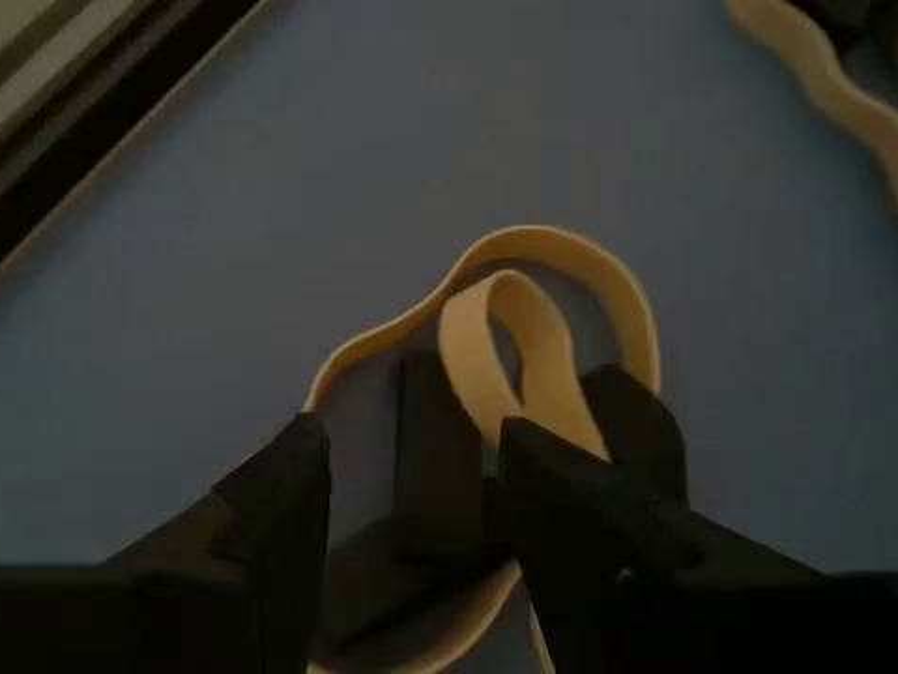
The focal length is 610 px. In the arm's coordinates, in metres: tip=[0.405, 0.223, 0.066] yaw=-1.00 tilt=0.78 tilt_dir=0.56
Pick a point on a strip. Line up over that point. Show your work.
Strip: pixel (786, 30)
Going straight down, the gripper lands at: (408, 487)
Gap right in the picture: about 0.137 m
Gap up in the picture: about 0.156 m
Picture right, in the arm's axes = (cos(yaw), sin(yaw)) = (cos(-1.00), sin(-1.00)) = (0.540, -0.841)
Picture up, in the arm's axes = (-sin(yaw), cos(yaw)) = (0.841, 0.540)
Move = gap right * picture right + gap up * picture up = 0.137 * (0.540, -0.841) + 0.156 * (0.841, 0.540) = (0.205, -0.031) m
New position = tip + move = (0.405, 0.223) + (0.205, -0.031) = (0.610, 0.192) m
Distance to move = sqrt(0.205^2 + (-0.031)^2) = 0.207 m
Already lined up (within 0.02 m)? 0.207 >= 0.02, so no
